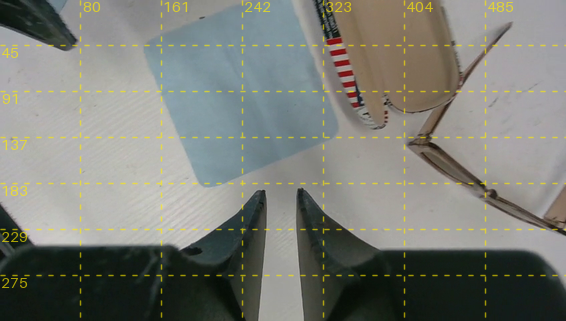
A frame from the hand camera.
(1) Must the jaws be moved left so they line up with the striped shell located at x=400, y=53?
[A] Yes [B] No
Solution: B
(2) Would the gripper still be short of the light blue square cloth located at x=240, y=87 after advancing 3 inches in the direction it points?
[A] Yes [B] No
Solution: A
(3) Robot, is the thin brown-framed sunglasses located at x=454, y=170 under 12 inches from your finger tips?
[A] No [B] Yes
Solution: B
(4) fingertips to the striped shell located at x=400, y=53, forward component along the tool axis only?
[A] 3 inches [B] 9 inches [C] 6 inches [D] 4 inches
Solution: C
